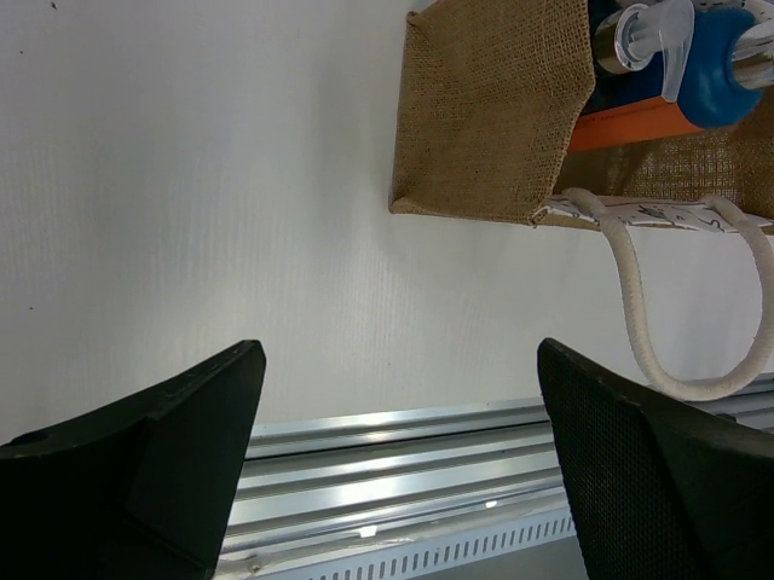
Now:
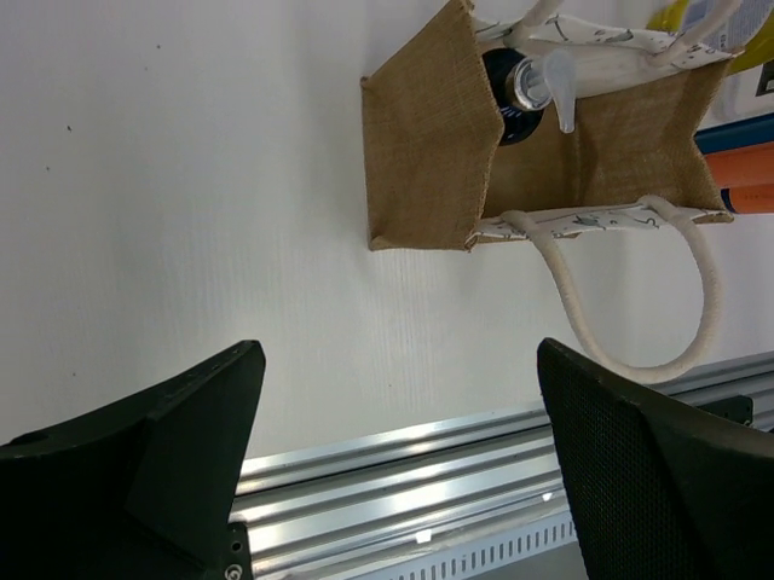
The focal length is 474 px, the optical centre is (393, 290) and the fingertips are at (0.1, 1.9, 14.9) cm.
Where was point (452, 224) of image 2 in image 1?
[510, 193]
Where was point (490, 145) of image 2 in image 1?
[574, 104]
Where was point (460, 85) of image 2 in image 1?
[547, 27]
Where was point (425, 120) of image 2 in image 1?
[485, 68]
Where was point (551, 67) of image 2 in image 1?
[669, 17]
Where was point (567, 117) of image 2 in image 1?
[673, 82]
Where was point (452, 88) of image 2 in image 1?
[535, 31]
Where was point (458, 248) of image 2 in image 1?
[521, 221]
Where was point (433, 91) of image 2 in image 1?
[506, 33]
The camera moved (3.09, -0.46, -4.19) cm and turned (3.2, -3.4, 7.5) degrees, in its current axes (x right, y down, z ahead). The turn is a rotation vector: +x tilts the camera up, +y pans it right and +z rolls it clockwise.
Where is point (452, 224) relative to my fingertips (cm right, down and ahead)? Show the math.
Match in image 1: (510, 193)
Lens distortion: small
Corrected for the turn = (510, 193) rotated by (-3.2, 3.4, -7.5) degrees = (527, 203)
Parallax in x = 527 - 452 = 75 px
Pixels from centre = 527 - 393 = 134 px
Depth = (focal length * move right - pixels from centre * move ahead) / parallax = (474 * 3.09 - 134 * (-4.19)) / 75 = (1464.66 - (-561.46)) / 75 = 2026.12 / 75 = 27.0 cm
Right of the camera = (x - centre x) * depth / focal length = (452 - 393) * 27.0 / 474 = 3.4 cm
Down from the camera = (y - centre y) * depth / focal length = (224 - 290) * 27.0 / 474 = -3.8 cm
Offset = (right, down, depth) - fingertips = (3.4, -3.8, 27.0) - (0.1, 1.9, 14.9) = (3.3, -5.7, 12.1) cm
Would closing now pinch that exact spot? no
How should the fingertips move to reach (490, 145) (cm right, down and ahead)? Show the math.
Match in image 1: (574, 104)
Lens distortion: small
Corrected for the turn = (574, 104) rotated by (-3.2, 3.4, -7.5) degrees = (578, 106)
Parallax in x = 578 - 490 = 88 px
Pixels from centre = 578 - 393 = 185 px
Depth = (focal length * move right - pixels from centre * move ahead) / parallax = (474 * 3.09 - 185 * (-4.19)) / 88 = (1464.66 - (-775.15)) / 88 = 2239.81 / 88 = 25.5 cm
Right of the camera = (x - centre x) * depth / focal length = (490 - 393) * 25.5 / 474 = 5.2 cm
Down from the camera = (y - centre y) * depth / focal length = (145 - 290) * 25.5 / 474 = -7.8 cm
Offset = (right, down, depth) - fingertips = (5.2, -7.8, 25.5) - (0.1, 1.9, 14.9) = (5.1, -9.7, 10.6) cm
Would closing now pinch that exact spot? no
